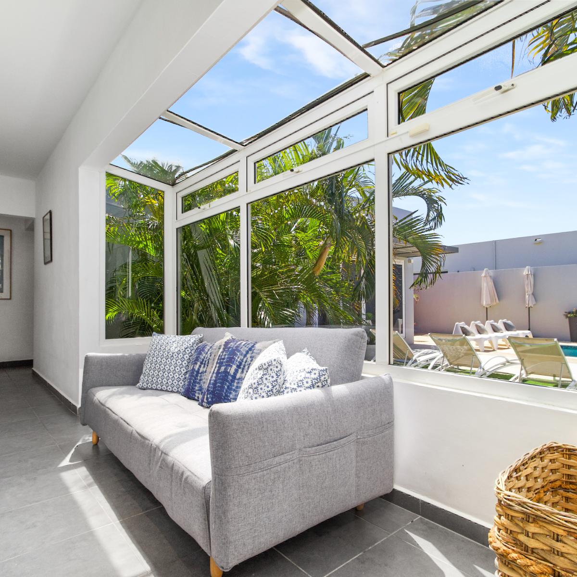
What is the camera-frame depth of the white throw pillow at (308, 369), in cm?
196.5
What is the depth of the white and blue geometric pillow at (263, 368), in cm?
200.0
